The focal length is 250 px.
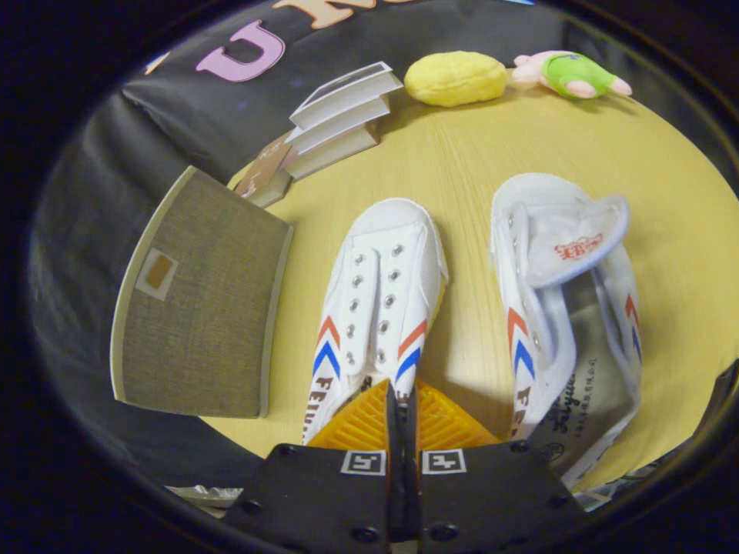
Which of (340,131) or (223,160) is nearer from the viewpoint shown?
(340,131)

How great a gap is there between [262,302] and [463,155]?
11.75 inches

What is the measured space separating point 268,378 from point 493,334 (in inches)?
9.66

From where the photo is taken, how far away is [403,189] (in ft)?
0.85

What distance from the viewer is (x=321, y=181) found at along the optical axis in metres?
0.36

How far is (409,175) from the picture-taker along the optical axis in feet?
0.88

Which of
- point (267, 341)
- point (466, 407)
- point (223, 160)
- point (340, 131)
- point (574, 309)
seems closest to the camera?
point (574, 309)

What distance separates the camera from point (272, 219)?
1.002 feet

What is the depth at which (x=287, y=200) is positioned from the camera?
385 mm

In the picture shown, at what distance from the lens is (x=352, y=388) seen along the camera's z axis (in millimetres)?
136

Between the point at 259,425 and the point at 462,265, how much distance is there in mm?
313

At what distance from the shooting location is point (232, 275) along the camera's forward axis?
0.24m

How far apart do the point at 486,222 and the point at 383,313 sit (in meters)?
0.13

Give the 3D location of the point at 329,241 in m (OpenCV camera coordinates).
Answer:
(-0.046, -0.047, 0.287)

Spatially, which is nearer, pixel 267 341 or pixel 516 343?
pixel 516 343

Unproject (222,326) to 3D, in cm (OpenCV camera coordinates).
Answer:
(-15.3, 5.5, 22.4)

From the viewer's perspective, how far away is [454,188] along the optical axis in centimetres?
22.6

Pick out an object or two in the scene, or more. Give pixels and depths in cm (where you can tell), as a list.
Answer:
- table (683, 223)
- storage box (201, 308): 20.5 cm
